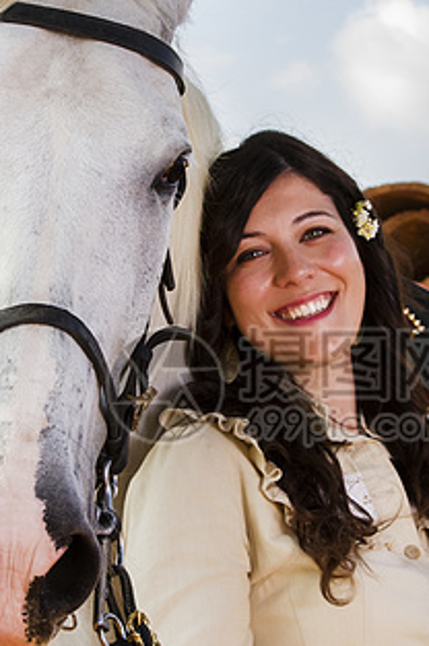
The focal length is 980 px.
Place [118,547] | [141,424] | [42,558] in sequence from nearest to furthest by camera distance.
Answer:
1. [42,558]
2. [118,547]
3. [141,424]

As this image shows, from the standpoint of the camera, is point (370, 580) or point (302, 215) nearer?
point (370, 580)

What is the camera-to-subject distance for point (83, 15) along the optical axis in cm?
116

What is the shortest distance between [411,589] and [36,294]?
59 cm

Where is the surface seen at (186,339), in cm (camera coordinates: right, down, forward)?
(-4, 2, 133)

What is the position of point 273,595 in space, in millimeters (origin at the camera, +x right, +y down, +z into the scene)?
(72, 333, 1178)

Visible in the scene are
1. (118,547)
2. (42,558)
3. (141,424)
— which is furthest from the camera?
(141,424)

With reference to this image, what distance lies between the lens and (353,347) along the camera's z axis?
1536 mm

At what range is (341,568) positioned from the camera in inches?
45.1

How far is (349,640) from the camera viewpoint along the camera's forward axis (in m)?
1.13

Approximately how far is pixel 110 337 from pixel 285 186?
492 mm

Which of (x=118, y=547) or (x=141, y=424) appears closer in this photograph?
(x=118, y=547)

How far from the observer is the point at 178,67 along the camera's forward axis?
1.25 m

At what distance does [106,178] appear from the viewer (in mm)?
1047

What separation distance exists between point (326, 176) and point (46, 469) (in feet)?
2.51

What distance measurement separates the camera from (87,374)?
3.15 ft

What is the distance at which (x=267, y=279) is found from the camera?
4.54 feet

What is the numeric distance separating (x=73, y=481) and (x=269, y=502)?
0.37m

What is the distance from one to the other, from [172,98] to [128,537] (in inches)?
20.9

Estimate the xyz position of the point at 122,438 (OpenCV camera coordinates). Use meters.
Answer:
(-0.10, 0.12, 1.05)

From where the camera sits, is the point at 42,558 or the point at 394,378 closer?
the point at 42,558

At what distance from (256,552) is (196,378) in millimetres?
315

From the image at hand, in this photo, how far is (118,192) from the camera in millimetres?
1057
